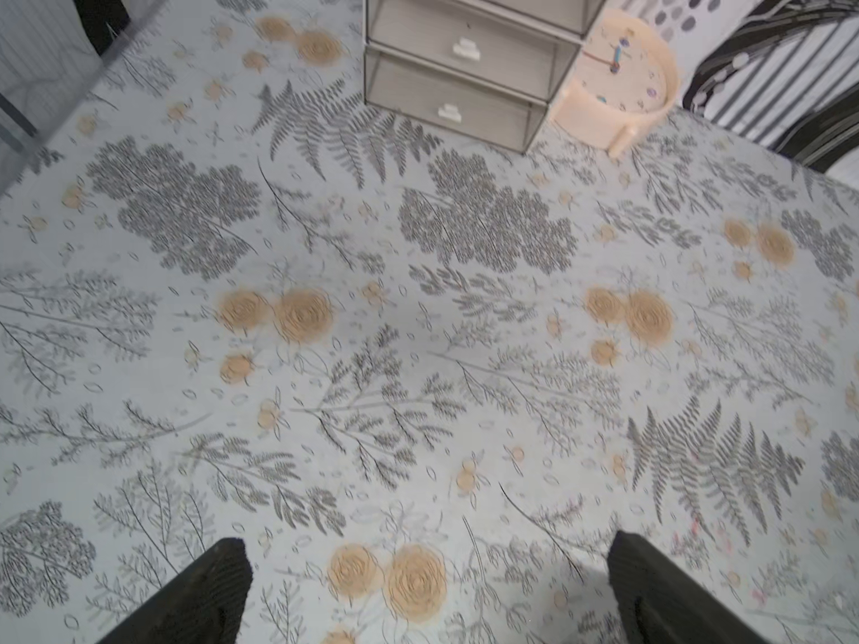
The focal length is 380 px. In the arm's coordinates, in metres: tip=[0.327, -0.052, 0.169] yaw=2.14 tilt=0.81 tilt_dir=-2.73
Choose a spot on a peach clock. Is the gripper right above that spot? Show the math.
Peach clock: at (622, 74)
Where the gripper would land: (381, 504)
Error right in the picture ≈ 0.210 m
Error up in the picture ≈ 0.349 m
Picture right, in the arm's axes = (cos(yaw), sin(yaw)) = (cos(2.14), sin(2.14)) = (-0.539, 0.842)
Picture up, in the arm's axes = (-sin(yaw), cos(yaw)) = (-0.842, -0.539)
Move = error right × picture right + error up × picture up = 0.210 × (-0.539, 0.842) + 0.349 × (-0.842, -0.539) = (-0.407, -0.011) m
Target = tip + move = (0.327, -0.052) + (-0.407, -0.011) = (-0.080, -0.063) m
Length of the move = √((-0.407)² + (-0.011)²) = 0.407 m
Lined up (within 0.02 m)? 0.407 ≥ 0.02, so no
